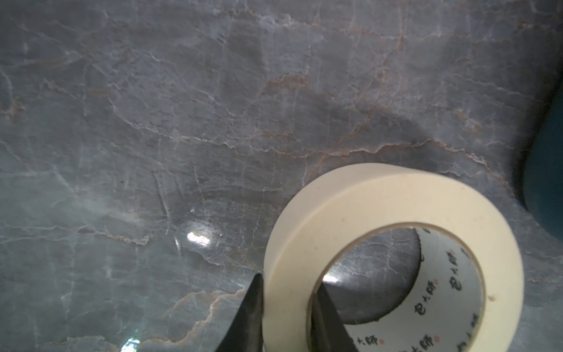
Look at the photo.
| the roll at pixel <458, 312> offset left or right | 85mm right. |
